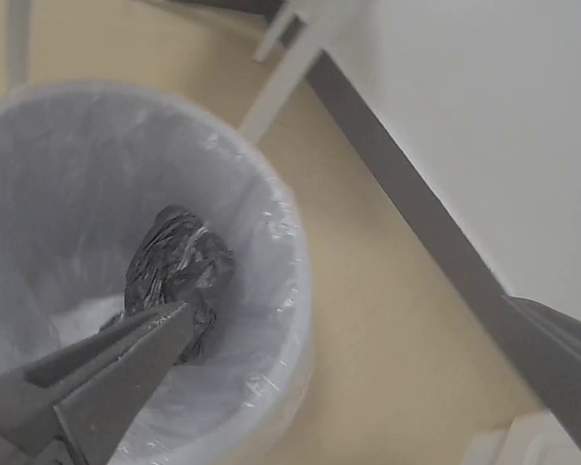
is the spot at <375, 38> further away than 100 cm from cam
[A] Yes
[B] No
[B] No
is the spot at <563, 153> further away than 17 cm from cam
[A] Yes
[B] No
[A] Yes
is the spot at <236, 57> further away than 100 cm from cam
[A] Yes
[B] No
[B] No
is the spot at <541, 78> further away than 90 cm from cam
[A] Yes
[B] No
[B] No
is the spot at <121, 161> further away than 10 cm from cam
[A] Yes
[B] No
[A] Yes
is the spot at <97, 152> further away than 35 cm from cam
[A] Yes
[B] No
[B] No
